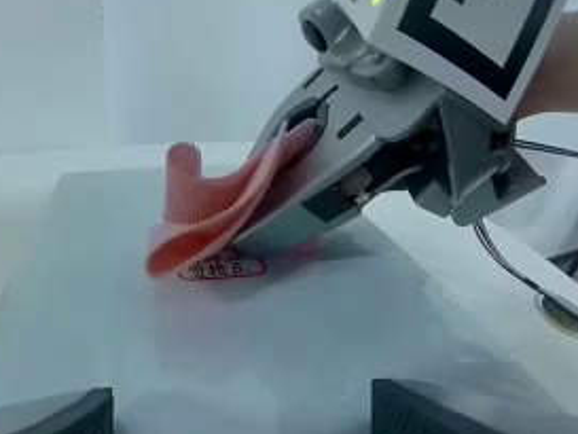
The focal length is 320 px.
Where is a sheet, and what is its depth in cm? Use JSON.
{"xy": [221, 403], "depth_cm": 12.1}
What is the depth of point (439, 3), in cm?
7.0
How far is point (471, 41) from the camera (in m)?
0.076
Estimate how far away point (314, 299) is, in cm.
16.5
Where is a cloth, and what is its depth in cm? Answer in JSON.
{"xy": [208, 212], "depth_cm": 14.5}
